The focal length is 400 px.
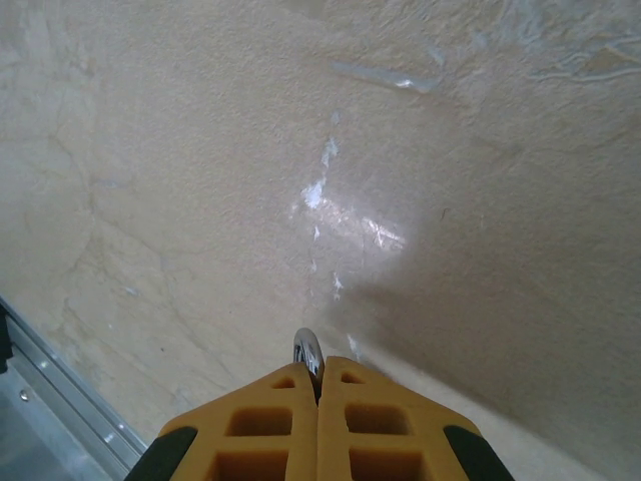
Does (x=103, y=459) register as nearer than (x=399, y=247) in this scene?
No

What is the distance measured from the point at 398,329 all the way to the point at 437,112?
0.172ft

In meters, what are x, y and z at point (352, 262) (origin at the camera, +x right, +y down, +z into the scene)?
(0.009, 0.006, 0.101)

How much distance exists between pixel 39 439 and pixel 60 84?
1.042ft

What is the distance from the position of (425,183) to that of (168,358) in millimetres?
138

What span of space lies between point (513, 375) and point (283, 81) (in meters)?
0.086

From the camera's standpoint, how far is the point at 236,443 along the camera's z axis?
6.0 cm

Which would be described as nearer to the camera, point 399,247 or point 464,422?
point 464,422

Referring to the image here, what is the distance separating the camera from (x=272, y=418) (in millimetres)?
73

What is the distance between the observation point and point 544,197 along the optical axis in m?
0.072

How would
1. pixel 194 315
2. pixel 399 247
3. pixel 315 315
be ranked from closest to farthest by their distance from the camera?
pixel 399 247 < pixel 315 315 < pixel 194 315

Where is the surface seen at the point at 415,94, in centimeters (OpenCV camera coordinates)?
(2.0, -2.9, 8.0)

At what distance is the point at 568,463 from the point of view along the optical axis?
0.085 meters

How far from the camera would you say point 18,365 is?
30.3cm

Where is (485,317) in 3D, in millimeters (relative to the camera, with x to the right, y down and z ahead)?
(36, 17, 86)

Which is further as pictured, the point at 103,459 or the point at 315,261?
the point at 103,459

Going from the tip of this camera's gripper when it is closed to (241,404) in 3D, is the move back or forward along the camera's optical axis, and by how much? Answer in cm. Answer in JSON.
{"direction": "back", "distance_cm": 2.2}

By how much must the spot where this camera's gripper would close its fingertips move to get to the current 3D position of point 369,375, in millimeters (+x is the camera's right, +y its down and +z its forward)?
(10, -5, -11)

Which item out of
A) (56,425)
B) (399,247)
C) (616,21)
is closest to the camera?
(616,21)

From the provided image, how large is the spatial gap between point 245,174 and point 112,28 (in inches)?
2.68

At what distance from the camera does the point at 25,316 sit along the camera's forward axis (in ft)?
0.859

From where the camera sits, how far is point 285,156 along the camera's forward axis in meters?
0.102

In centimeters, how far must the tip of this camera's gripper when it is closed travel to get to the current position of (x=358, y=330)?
1.9

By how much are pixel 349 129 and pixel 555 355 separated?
0.065m

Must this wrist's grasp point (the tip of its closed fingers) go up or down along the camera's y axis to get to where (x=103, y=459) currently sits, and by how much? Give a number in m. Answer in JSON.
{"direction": "down", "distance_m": 0.114}

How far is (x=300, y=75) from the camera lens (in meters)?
0.093

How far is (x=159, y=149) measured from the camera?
130mm
